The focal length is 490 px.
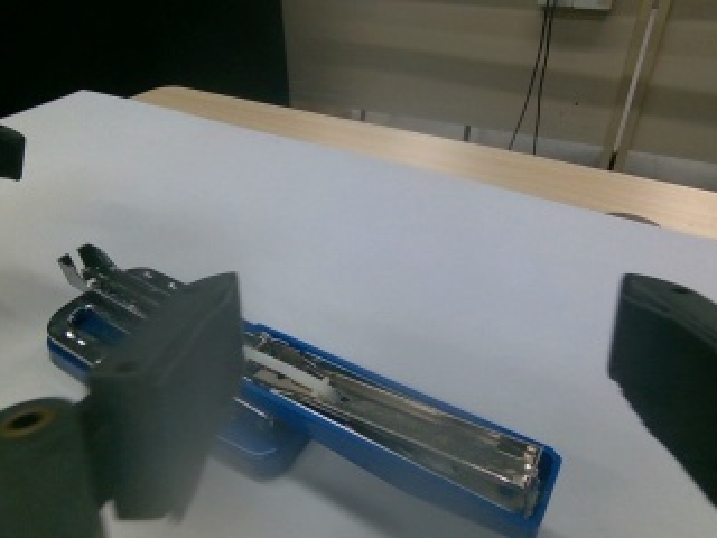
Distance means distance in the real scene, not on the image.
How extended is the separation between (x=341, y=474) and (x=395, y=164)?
238mm

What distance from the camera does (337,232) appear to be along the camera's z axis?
28.9cm

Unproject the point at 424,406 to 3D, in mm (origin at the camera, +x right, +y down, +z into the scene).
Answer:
(20, 41, 145)

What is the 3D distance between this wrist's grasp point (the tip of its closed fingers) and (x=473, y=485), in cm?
5.2

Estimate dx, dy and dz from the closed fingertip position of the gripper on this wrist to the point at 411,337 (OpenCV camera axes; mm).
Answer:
(9, 22, 106)

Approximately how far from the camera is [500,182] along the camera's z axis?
1.200 feet

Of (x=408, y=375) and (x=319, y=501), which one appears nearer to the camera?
(x=319, y=501)

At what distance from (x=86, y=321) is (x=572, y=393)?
0.205m

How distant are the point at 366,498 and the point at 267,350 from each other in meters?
0.060

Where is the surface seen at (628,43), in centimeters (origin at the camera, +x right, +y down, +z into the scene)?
(66.8, -55.7, 116.4)

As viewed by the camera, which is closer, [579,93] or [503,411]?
[503,411]

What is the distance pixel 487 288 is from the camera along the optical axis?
0.240m

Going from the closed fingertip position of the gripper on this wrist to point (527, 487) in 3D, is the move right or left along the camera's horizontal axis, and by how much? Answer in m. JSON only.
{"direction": "right", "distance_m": 0.028}

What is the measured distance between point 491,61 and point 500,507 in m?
1.416

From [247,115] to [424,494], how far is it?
45.2 centimetres

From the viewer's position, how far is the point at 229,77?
115.1 centimetres

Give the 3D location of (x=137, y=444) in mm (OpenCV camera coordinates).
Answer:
(-28, 23, 64)

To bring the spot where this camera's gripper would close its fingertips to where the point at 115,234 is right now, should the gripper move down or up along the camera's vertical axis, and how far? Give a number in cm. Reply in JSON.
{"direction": "up", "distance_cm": 2.9}

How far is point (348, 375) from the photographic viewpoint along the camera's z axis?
0.527 ft

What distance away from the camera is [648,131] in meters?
1.250

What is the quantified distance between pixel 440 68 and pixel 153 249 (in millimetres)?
1328

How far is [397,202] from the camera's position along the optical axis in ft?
1.020

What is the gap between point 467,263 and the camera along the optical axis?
0.841 ft

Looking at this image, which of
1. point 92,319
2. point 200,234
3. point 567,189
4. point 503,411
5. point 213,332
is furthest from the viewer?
point 567,189

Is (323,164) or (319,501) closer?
(319,501)

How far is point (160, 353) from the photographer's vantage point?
7.0cm

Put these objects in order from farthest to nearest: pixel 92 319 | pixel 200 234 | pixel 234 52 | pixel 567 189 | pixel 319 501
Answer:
pixel 234 52
pixel 567 189
pixel 200 234
pixel 92 319
pixel 319 501
